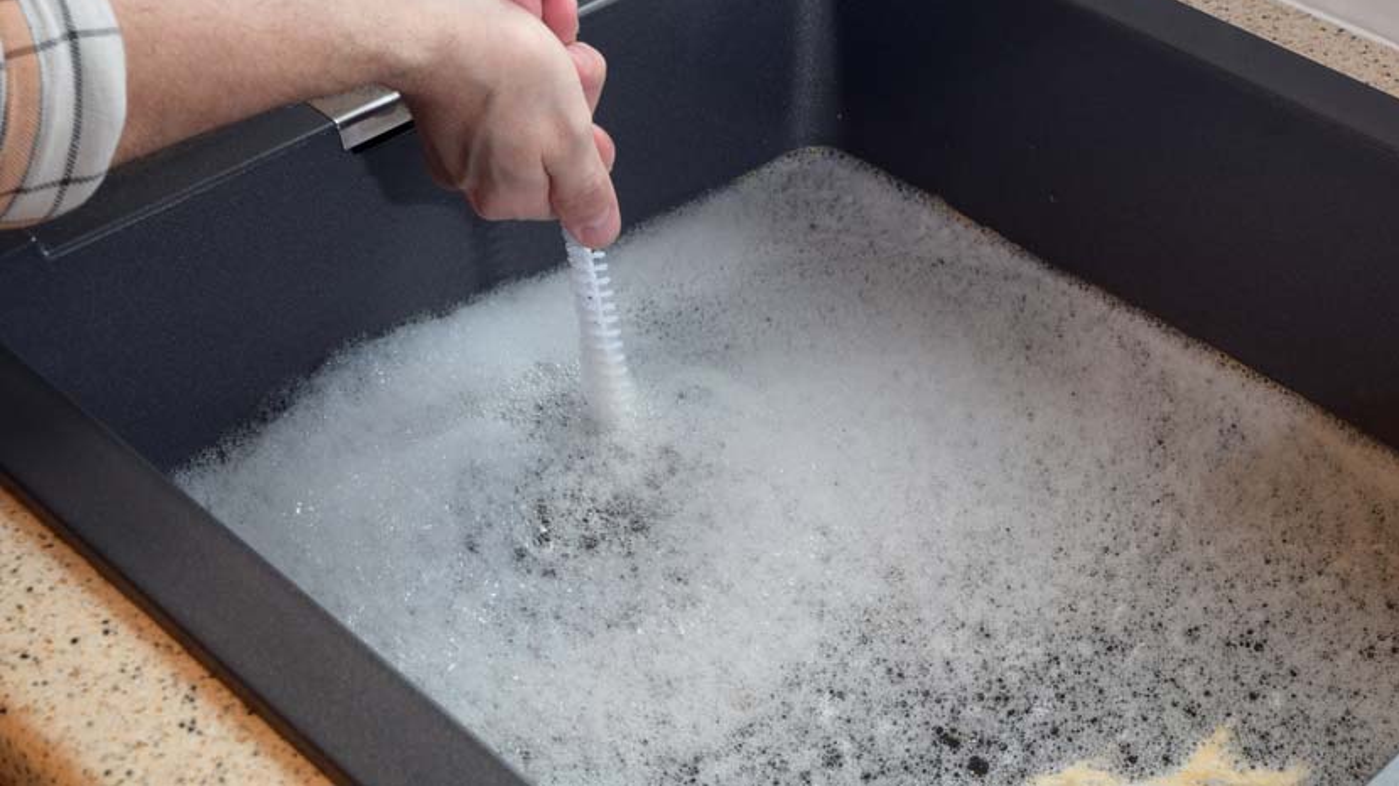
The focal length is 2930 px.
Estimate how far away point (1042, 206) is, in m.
1.331
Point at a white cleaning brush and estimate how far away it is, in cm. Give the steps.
Position in the image: (599, 333)
Edges: (566, 231), (613, 415)
Apparent size = √((613 - 566)² + (415 - 231)²) = 190 px
True size ≈ 8.0 cm
Distance = focal length · true size / apparent size = 2930 · 8.0 / 190 = 123.4 cm
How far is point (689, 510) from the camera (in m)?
1.222
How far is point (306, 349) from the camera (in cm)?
124.4
